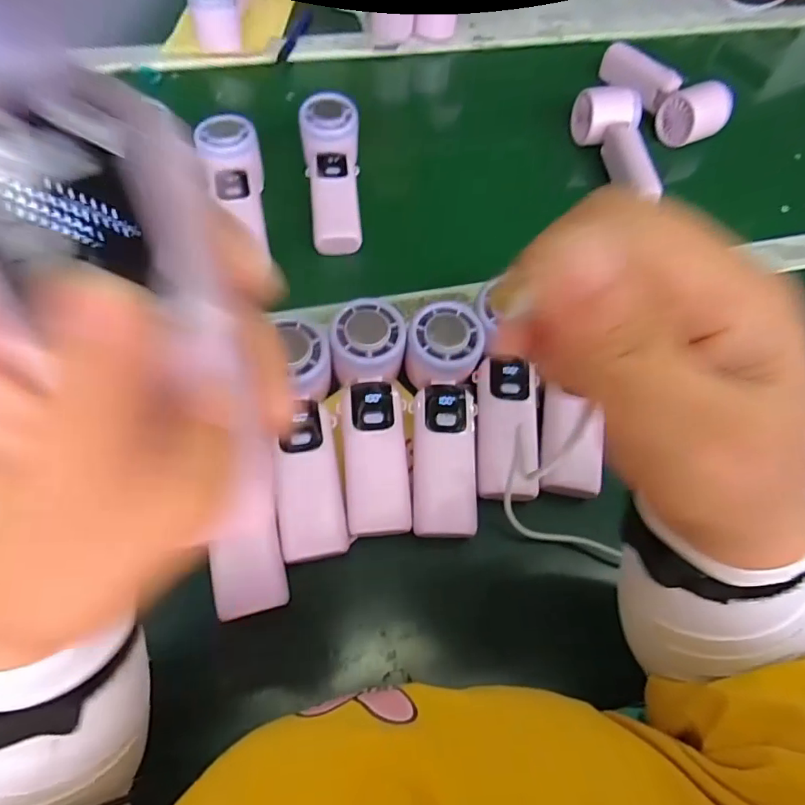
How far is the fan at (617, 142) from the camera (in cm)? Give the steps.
Endpoints: (615, 86), (643, 194)
Physical span ≈ 11.8 cm
Apparent span = √((643 − 615)² + (194 − 86)²) = 112 px
Focal length ≈ 520 px
Depth = focal length × physical span ÷ apparent span = 520 × 11.8 ÷ 112 = 54.8 cm
